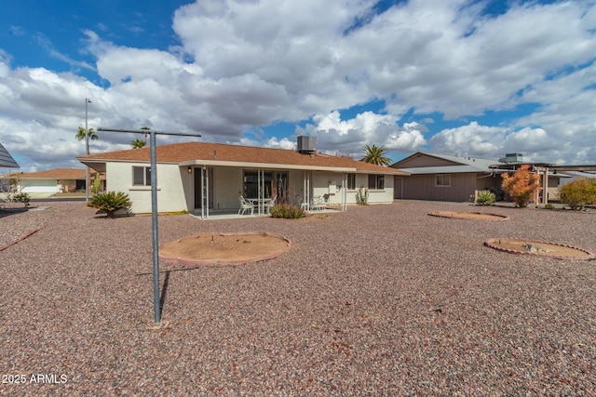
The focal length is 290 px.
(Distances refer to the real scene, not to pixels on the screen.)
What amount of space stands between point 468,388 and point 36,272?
22.3 feet

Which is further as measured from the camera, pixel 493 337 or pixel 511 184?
pixel 511 184

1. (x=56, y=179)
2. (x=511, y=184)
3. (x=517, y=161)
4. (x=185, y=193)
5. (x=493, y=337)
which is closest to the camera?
(x=493, y=337)

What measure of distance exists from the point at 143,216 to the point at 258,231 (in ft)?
23.3

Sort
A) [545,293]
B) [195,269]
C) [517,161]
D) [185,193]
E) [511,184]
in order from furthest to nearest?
[517,161] → [511,184] → [185,193] → [195,269] → [545,293]

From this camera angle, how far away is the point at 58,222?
37.9 feet

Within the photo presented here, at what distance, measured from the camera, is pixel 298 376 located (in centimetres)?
254

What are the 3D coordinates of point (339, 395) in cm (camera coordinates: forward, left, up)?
(231, -33, -156)

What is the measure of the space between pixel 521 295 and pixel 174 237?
819 cm

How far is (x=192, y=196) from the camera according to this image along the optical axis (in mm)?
15078

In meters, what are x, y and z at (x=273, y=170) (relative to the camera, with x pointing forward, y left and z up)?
(16.77, 1.41, 1.59)

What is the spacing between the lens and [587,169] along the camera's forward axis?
21.5 metres

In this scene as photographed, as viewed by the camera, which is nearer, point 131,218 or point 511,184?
point 131,218

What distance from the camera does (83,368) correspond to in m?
2.64

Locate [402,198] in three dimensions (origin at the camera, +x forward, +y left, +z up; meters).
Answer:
(28.19, -10.05, 0.00)

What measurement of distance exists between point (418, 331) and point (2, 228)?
13456 millimetres

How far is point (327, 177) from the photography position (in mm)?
19688

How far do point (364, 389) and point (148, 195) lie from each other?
1394 centimetres

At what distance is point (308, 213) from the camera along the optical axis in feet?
49.2

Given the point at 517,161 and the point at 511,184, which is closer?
the point at 511,184

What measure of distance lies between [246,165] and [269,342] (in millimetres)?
10778

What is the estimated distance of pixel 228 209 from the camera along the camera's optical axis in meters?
15.7

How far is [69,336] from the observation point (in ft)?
10.4
